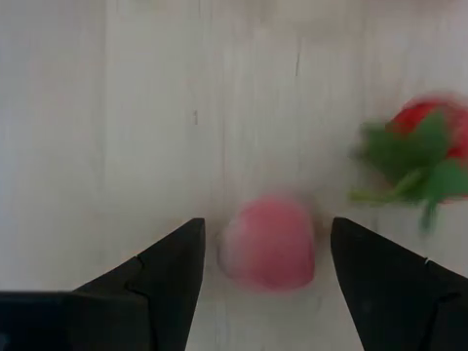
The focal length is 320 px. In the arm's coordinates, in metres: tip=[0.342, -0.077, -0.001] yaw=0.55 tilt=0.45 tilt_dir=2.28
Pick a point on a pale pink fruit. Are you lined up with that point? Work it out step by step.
Pale pink fruit: pixel (269, 255)
Spot straight below the gripper: (261, 233)
Error right in the image ≈ 0.002 m
Error up in the image ≈ -0.006 m
Image right, in the arm's axes = (cos(yaw), sin(yaw)) = (cos(0.55), sin(0.55)) = (0.853, 0.523)
Image up, in the arm's axes = (-sin(yaw), cos(yaw)) = (-0.523, 0.853)
Move = error right × image right + error up × image up = 0.002 × (0.853, 0.523) + (-0.006) × (-0.523, 0.853) = (0.005, -0.004) m
Target = tip + move = (0.342, -0.077) + (0.005, -0.004) = (0.347, -0.081) m
Length of the move = √(0.005² + (-0.004)²) = 0.006 m
Lined up (within 0.02 m)? 0.006 < 0.02, so yes
